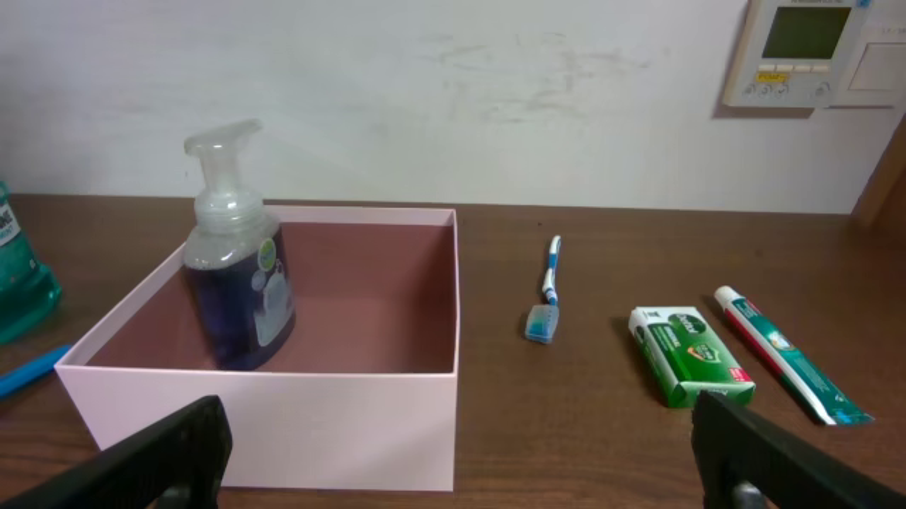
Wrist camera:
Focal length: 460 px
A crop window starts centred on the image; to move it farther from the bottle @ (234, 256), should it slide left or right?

right

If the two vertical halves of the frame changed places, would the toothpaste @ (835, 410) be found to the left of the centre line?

yes

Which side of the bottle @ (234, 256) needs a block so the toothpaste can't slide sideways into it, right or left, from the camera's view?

right

